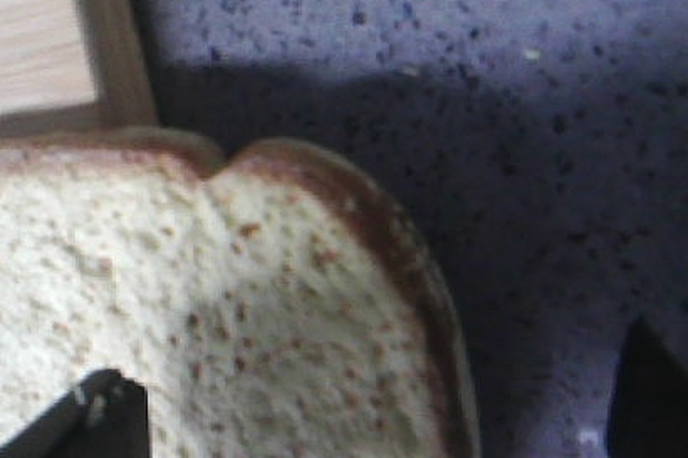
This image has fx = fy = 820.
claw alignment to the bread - Left: 16 millimetres / up: 11 millimetres
